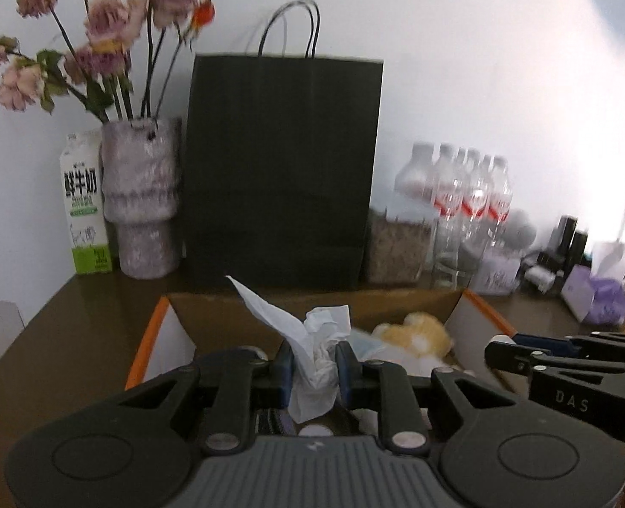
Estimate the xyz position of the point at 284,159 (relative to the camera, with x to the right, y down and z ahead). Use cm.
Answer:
(-3.7, -12.4, 40.4)

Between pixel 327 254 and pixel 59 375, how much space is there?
385 millimetres

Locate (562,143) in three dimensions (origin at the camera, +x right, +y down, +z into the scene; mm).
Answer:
(569, -262, 529)

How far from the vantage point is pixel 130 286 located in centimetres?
42.5

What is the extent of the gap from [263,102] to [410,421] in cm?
40.2

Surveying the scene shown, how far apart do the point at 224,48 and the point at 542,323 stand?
674 mm

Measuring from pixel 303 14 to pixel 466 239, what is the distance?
18.69 inches

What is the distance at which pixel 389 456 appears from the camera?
52 mm

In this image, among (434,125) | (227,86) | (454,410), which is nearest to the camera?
(454,410)

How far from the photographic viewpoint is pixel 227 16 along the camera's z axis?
0.400 m

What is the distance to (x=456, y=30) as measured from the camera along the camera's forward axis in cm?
43.2

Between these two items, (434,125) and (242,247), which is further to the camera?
(434,125)

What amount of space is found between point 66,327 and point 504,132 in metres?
0.804

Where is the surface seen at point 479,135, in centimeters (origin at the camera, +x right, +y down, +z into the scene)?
(31.6, -22.9, 51.9)

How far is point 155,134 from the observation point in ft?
1.195

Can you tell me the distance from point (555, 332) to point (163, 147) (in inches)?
25.29

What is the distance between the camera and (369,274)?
0.487 metres

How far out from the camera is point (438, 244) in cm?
49.2

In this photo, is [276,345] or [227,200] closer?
[276,345]

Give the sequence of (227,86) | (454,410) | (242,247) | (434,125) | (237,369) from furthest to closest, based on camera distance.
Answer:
1. (434,125)
2. (242,247)
3. (227,86)
4. (237,369)
5. (454,410)

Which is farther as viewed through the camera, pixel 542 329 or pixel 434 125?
pixel 434 125

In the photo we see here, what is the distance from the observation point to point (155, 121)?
1.178ft

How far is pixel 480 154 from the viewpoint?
0.501m
